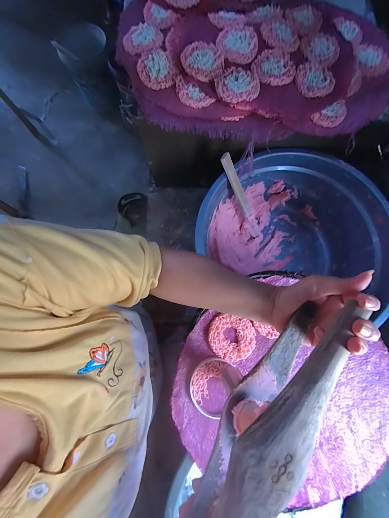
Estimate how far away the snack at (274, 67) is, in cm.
37.1
